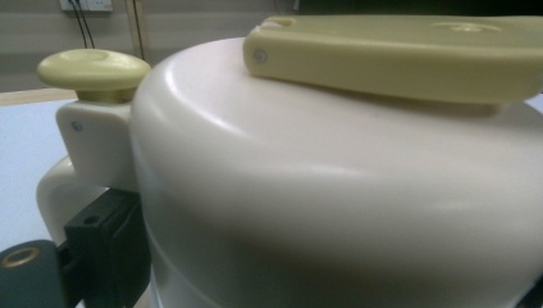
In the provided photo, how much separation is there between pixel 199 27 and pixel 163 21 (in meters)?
0.171

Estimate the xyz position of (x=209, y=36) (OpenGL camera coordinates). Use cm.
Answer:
(-32.0, 60.3, -142.1)

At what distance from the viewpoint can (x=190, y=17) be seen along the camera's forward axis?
4.367 ft

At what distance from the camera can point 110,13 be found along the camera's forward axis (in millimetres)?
1149

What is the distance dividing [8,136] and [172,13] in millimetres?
1267

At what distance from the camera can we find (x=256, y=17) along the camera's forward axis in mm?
1468

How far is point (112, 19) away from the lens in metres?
1.163

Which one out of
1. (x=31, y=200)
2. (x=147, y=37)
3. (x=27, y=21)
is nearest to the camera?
(x=31, y=200)

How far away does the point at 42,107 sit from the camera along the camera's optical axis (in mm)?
264

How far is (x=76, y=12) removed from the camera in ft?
3.509

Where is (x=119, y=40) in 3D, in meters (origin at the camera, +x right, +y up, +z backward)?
(-0.672, 0.503, -1.220)

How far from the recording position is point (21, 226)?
156 mm

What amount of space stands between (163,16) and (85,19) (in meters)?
0.315

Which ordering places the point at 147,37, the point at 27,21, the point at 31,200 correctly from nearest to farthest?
the point at 31,200 → the point at 27,21 → the point at 147,37

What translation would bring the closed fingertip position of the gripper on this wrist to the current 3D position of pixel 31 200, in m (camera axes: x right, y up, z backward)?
(-0.159, -0.021, -0.057)

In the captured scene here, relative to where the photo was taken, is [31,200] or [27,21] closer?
[31,200]

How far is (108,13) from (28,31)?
0.927ft

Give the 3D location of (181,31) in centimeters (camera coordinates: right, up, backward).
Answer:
(-44.1, 59.7, -134.8)

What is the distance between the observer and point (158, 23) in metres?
1.278

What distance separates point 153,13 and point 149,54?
18.4 centimetres

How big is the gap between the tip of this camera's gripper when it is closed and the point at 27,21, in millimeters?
1349

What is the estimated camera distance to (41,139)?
223 millimetres

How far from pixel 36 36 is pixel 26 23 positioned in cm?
4.6
